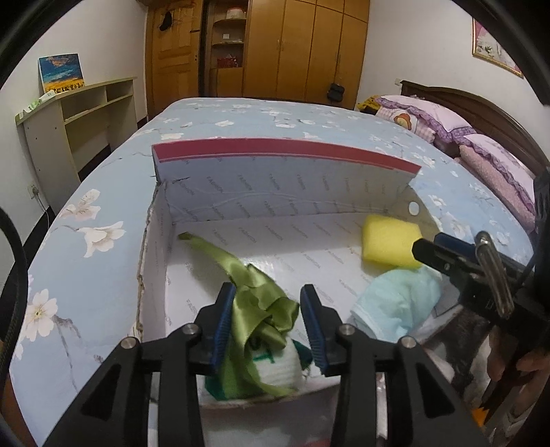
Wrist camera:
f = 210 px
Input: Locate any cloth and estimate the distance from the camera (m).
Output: (399, 305), 0.142 m
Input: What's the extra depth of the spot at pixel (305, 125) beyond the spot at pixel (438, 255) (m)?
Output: Approximately 0.501 m
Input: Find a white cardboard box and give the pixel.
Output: (275, 196)
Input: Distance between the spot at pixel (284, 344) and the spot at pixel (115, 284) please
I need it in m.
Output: Approximately 0.154 m
